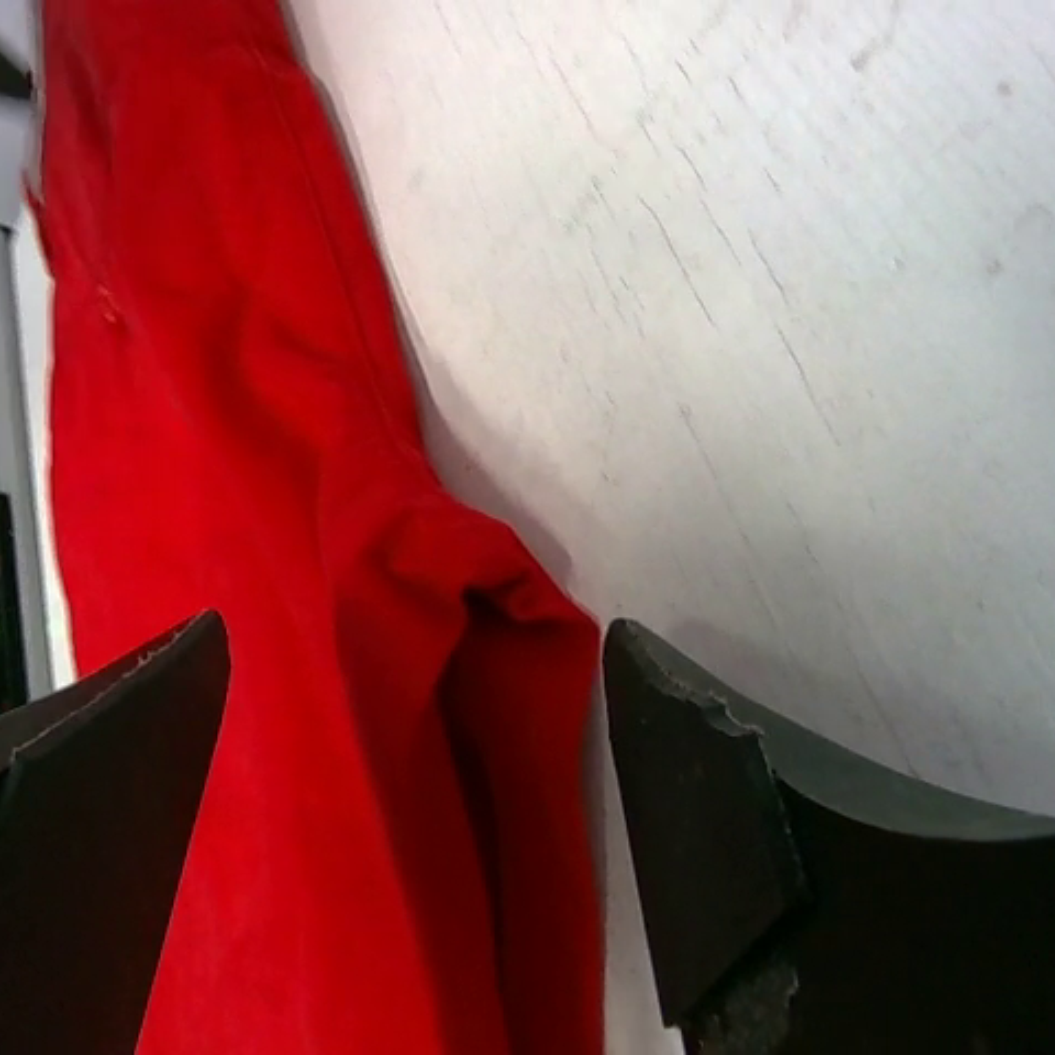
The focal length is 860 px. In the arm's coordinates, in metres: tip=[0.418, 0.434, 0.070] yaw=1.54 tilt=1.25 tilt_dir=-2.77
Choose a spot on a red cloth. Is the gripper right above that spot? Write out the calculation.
Red cloth: pixel (227, 192)
Going straight down, the gripper lands at: (522, 642)
Error right in the image: about -0.100 m
Error up in the image: about 0.133 m
Image right, in the arm's axes = (cos(yaw), sin(yaw)) = (cos(1.54), sin(1.54)) = (0.031, 1.000)
Image up, in the arm's axes = (-sin(yaw), cos(yaw)) = (-1.000, 0.031)
Move = error right * image right + error up * image up = -0.100 * (0.031, 1.000) + 0.133 * (-1.000, 0.031) = (-0.136, -0.096) m
New position = tip + move = (0.418, 0.434) + (-0.136, -0.096) = (0.282, 0.338) m
Length of the move = sqrt((-0.136)^2 + (-0.096)^2) = 0.166 m
Lined up (within 0.02 m)? 0.166 >= 0.02, so no
